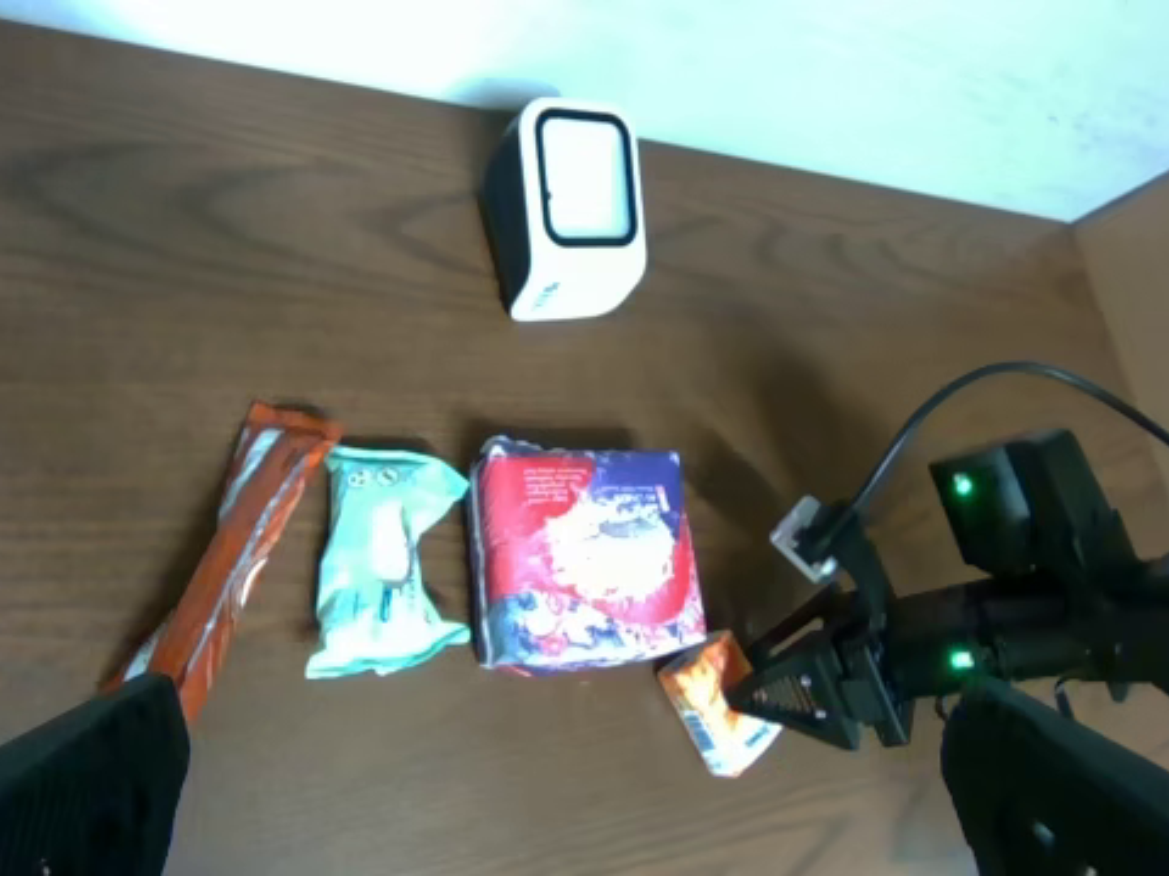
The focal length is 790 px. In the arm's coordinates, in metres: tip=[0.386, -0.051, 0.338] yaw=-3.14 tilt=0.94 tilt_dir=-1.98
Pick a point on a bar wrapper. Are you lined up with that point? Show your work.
Bar wrapper: at (283, 439)
Where the gripper would land, going straight down: (210, 739)
Gap right in the picture ~ 0.009 m
Gap up in the picture ~ 0.148 m
Picture right, in the arm's axes = (cos(yaw), sin(yaw)) = (cos(-3.14), sin(-3.14)) = (-1.000, -0.002)
Picture up, in the arm's axes = (-sin(yaw), cos(yaw)) = (0.002, -1.000)
Move = gap right * picture right + gap up * picture up = 0.009 * (-1.000, -0.002) + 0.148 * (0.002, -1.000) = (-0.009, -0.148) m
New position = tip + move = (0.386, -0.051) + (-0.009, -0.148) = (0.377, -0.199) m
Length of the move = sqrt((-0.009)**2 + (-0.148)**2) = 0.148 m
Lined up (within 0.02 m)? 0.148 >= 0.02, so no
